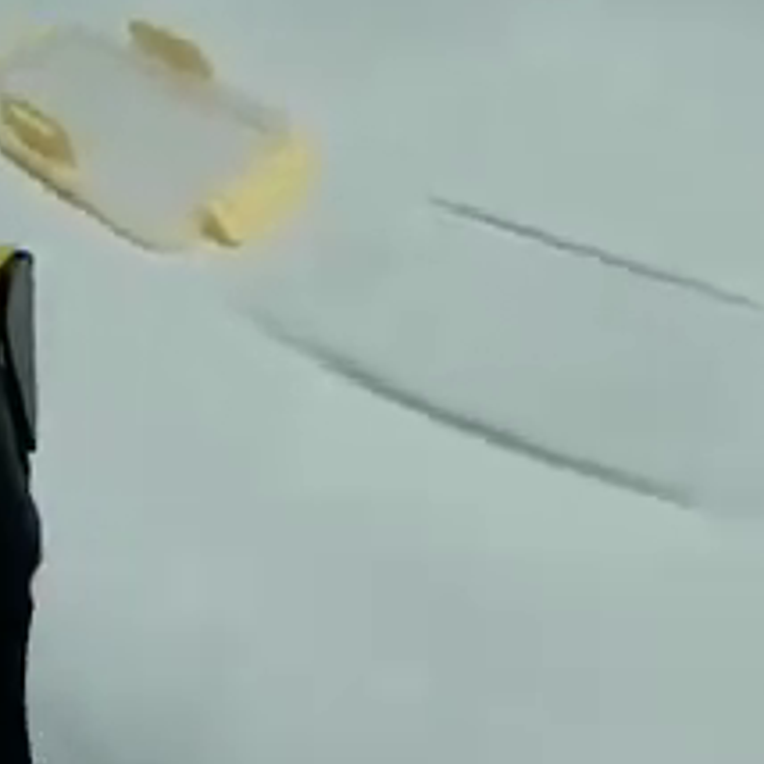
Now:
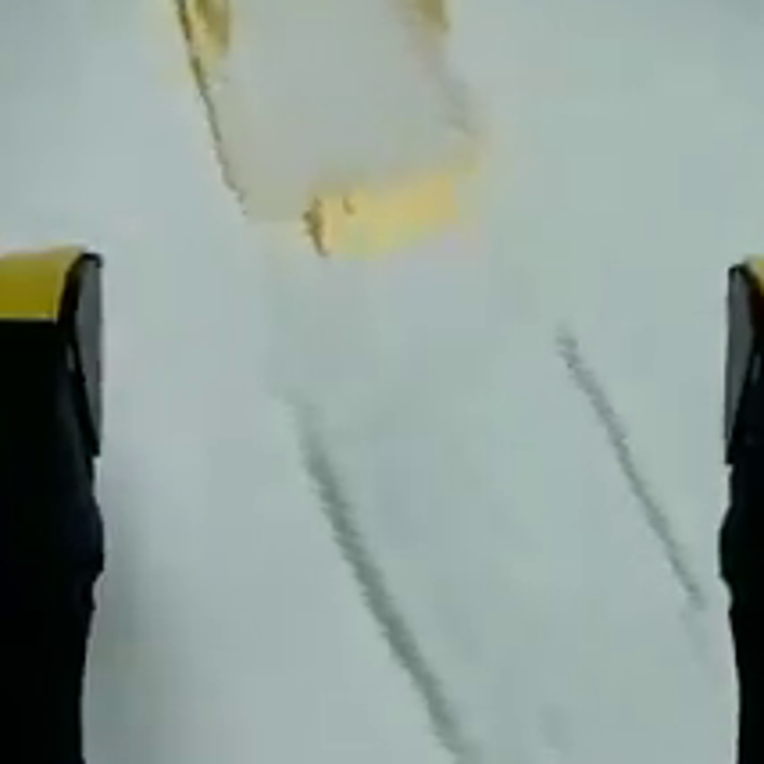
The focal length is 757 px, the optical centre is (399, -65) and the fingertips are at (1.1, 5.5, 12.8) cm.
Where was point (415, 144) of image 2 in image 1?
[237, 153]
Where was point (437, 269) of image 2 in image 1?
[319, 212]
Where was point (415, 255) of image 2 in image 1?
[304, 216]
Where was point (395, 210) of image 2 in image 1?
[262, 198]
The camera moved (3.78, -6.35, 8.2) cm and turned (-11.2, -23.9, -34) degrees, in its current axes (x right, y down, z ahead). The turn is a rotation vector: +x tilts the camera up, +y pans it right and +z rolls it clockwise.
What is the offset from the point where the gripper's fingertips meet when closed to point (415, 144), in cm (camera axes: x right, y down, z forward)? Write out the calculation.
In image 1: (237, 153)
Lens distortion: small
With the camera's turn undone = (237, 153) rotated by (11.2, 23.9, 34) degrees = (492, -28)
Shift in y = -28 - 144 = -172 px
Pixels from centre = -28 - (-65) = 37 px
Depth = (focal length * move down - pixels from centre * move ahead) / shift = (757 * (-6.35) - 37 * 8.2) / (-172) = (-4806.95 - 303.4) / (-172) = -5110.35 / (-172) = 29.7 cm
Right of the camera ≈ 0.7 cm
Down from the camera ≈ 8.4 cm
From the fingertips = (right, down, depth) - fingertips = (0.7, 8.4, 29.7) - (1.1, 5.5, 12.8) = (-0.4, 2.9, 16.9) cm
Is that point where the fingertips would close? no
